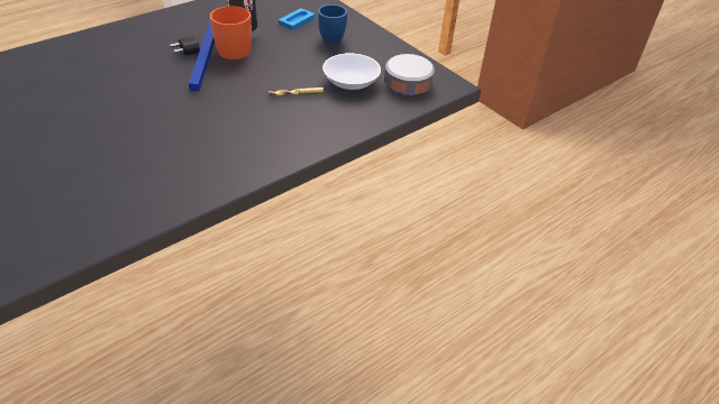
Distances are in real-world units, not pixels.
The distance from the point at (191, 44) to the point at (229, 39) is 3.0 in.
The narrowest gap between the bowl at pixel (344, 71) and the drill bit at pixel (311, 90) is 0.7 in.
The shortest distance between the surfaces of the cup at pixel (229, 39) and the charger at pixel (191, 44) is 1.1 in.
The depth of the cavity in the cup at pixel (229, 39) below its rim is 2.4 in.
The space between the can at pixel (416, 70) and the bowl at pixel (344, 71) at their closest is 0.3 in.
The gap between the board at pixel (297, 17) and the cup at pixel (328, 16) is 2.2 in.
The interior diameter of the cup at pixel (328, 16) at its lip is 1.9 in.
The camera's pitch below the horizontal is 43°.
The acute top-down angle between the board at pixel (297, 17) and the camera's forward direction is 34°.
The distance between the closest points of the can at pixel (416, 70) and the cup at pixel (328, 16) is 5.1 in.
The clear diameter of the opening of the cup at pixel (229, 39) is 2.6 in.
